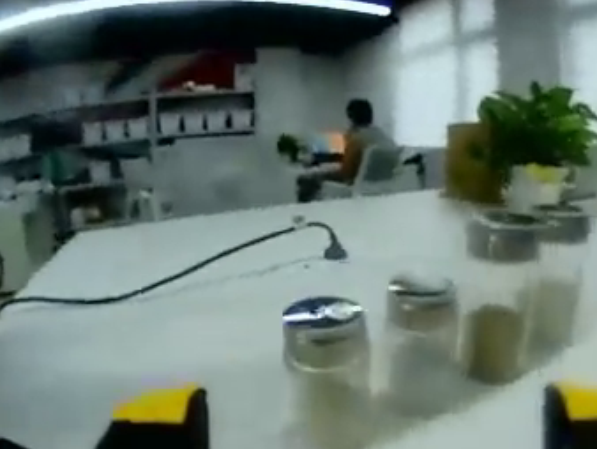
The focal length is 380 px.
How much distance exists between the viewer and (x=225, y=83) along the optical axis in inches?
193.24

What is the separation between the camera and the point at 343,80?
17.933ft

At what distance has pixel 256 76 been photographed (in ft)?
16.336

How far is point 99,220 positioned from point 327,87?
3.804 metres

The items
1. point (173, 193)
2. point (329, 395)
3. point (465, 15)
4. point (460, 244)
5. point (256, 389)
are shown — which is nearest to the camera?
point (329, 395)

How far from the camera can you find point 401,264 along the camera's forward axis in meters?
0.530

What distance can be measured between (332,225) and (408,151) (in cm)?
350.3

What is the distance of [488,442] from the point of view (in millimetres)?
173

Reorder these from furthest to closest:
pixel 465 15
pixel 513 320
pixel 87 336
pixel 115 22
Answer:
pixel 115 22
pixel 465 15
pixel 87 336
pixel 513 320

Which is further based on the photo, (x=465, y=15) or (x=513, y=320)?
(x=465, y=15)

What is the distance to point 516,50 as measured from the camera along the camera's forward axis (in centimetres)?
239.3

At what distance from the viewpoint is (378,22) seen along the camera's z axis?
14.258 ft

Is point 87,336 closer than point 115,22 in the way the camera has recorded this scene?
Yes

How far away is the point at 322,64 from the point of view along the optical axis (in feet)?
17.196

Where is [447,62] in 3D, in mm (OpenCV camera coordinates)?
(1436, -1655, 3246)

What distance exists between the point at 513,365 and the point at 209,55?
17.803ft

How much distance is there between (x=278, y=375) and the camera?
0.279m

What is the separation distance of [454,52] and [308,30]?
2717mm

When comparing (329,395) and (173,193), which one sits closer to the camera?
(329,395)

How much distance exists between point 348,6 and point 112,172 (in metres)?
3.633

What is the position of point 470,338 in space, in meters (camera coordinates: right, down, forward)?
(0.123, 0.084, 0.238)

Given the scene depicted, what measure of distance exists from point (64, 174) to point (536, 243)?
3981mm

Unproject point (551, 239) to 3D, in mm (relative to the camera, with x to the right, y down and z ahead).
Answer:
(196, 12, 238)
